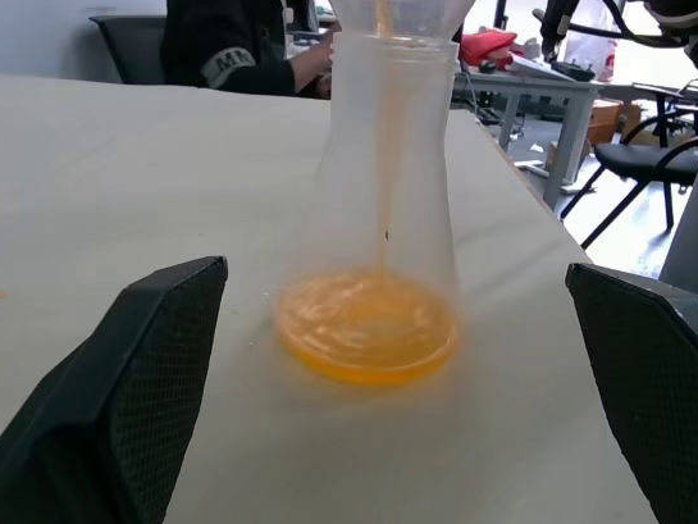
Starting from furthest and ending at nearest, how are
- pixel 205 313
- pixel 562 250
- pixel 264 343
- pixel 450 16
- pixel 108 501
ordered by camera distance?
pixel 562 250 → pixel 264 343 → pixel 450 16 → pixel 205 313 → pixel 108 501

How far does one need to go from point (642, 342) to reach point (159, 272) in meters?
0.08

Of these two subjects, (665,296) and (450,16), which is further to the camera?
(450,16)

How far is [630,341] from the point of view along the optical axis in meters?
0.08

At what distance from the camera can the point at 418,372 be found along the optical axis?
22.3cm

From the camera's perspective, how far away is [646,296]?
0.246 feet

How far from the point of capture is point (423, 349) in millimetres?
233

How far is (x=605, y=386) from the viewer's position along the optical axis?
88 millimetres

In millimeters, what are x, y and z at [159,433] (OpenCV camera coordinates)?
(-26, 24, 70)

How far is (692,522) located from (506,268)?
27.5 centimetres

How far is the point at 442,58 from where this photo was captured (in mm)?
166

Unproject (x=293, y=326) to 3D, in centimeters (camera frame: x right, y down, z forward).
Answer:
(-2.6, 3.0, 24.0)

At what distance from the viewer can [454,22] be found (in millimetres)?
161

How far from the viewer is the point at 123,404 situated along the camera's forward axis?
6.1 centimetres

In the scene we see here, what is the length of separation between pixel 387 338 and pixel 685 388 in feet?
0.56

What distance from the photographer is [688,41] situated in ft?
1.11

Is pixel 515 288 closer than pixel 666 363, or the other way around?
pixel 666 363

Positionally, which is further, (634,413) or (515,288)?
(515,288)

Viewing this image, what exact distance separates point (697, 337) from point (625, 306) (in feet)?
0.05

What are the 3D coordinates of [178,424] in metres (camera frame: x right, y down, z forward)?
(-0.026, 0.024, 0.077)

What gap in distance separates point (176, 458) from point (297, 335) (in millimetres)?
158

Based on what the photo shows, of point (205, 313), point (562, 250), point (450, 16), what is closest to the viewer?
point (205, 313)

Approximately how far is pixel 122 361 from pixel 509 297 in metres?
0.26
